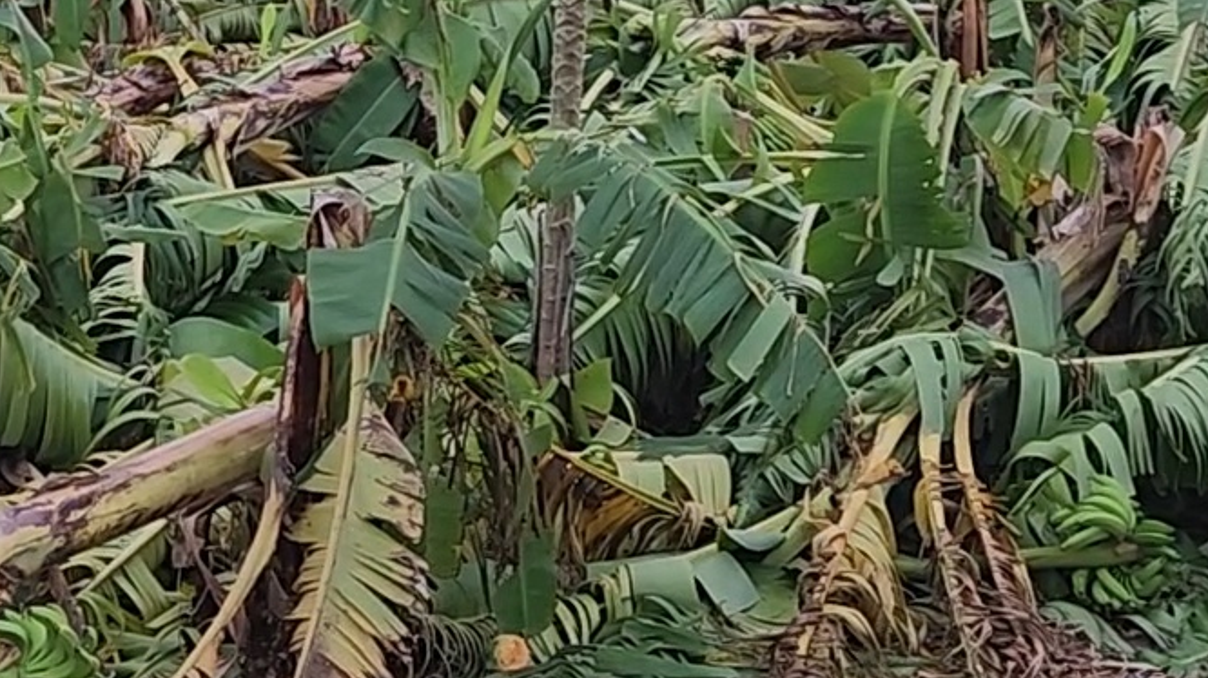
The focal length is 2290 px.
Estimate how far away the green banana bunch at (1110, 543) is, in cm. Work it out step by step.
Endpoints: (1028, 544), (1177, 543)
Real size ≈ 32.1 cm
Size in pixels = √((1177 − 1028)² + (544 − 543)²) = 149 px
Depth = focal length × real size / size in pixels = 2290 × 32.1 / 149 = 493.3 cm
